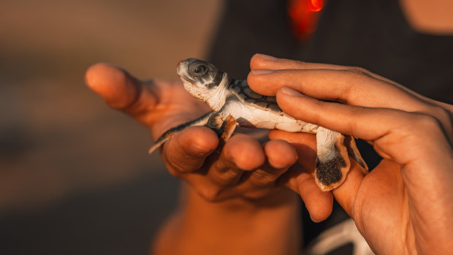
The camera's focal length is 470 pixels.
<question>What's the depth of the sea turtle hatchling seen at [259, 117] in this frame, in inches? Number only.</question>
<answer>8.2</answer>
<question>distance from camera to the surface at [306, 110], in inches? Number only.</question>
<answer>6.9</answer>
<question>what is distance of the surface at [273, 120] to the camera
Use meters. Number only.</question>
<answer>0.207</answer>
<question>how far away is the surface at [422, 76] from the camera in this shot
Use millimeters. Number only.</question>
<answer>278</answer>
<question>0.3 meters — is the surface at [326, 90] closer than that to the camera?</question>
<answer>Yes</answer>
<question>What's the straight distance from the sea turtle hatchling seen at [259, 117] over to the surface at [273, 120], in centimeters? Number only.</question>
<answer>0.6</answer>
